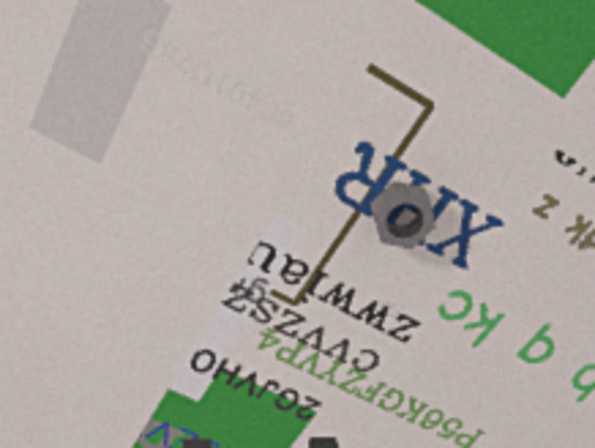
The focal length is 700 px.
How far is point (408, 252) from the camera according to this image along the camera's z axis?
257 mm

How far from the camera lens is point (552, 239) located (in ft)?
0.84

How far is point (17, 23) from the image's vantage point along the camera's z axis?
0.22m

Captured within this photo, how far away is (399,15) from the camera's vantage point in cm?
22.4

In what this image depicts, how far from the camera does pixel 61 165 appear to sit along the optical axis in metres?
0.24

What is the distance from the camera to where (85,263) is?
255mm
